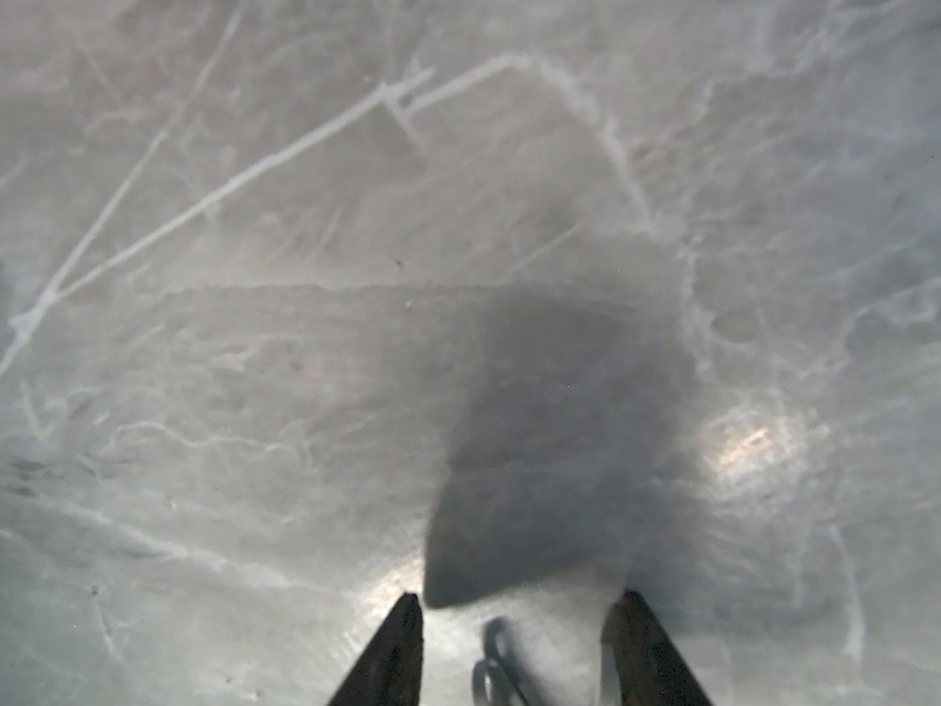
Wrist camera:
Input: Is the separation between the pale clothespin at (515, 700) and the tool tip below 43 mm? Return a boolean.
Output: true
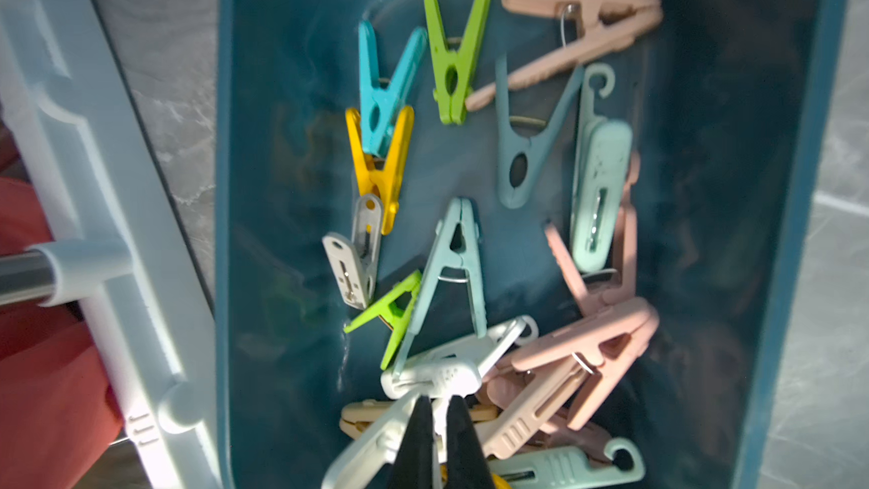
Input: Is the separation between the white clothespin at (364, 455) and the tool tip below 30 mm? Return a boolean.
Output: false
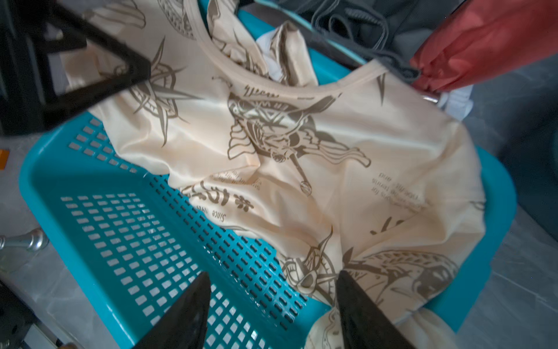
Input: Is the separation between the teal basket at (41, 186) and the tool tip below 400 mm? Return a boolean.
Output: true
